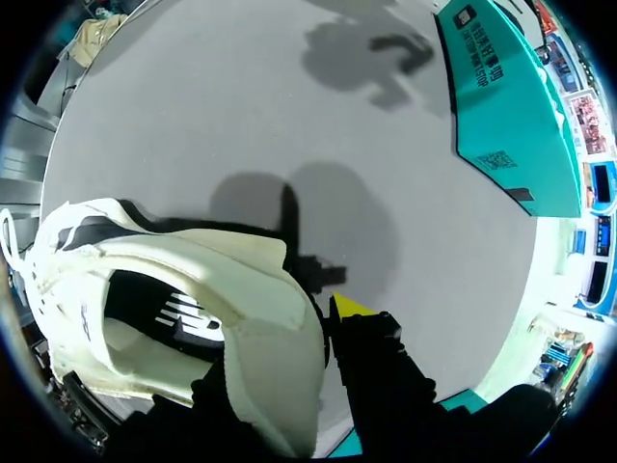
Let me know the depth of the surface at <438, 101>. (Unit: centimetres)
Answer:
about 18.3 cm
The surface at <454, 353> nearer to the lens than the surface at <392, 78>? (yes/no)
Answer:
no
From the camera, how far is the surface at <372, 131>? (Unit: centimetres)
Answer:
about 17.0 cm
